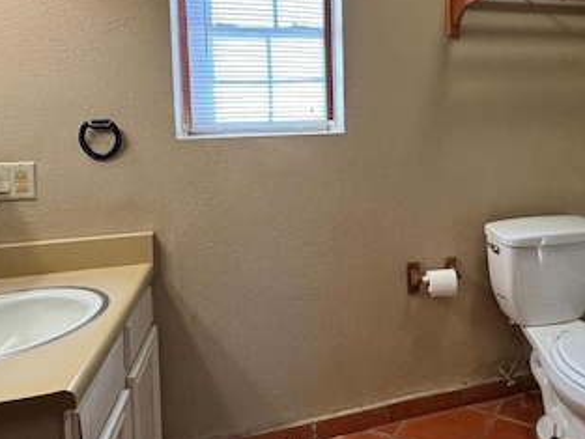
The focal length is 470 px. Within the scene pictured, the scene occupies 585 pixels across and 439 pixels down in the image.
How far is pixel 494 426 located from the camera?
1.88m

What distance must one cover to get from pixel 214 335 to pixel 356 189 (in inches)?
27.9

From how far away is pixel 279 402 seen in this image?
6.38 ft

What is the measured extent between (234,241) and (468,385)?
1.15 meters

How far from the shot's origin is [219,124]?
6.12ft

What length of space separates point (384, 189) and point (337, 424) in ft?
3.01

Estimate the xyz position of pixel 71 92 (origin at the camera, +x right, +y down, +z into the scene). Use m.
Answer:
(-0.66, -0.42, 1.64)

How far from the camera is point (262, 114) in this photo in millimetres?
1878

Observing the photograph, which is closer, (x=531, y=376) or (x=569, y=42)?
(x=569, y=42)

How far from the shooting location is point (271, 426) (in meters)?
1.96

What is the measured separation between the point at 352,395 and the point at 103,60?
4.91ft

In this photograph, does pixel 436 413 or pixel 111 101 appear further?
pixel 436 413

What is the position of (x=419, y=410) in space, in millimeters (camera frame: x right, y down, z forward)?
(540, 758, 1993)

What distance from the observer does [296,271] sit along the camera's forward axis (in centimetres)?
183

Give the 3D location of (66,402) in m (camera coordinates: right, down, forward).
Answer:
(-0.37, 0.30, 1.02)

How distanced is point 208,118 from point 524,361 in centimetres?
166

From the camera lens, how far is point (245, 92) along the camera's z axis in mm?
1854

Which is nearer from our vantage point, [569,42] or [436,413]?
[569,42]

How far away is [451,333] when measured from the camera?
1.95 m

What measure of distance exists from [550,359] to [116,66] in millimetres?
1721

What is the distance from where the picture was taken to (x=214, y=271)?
1808 millimetres
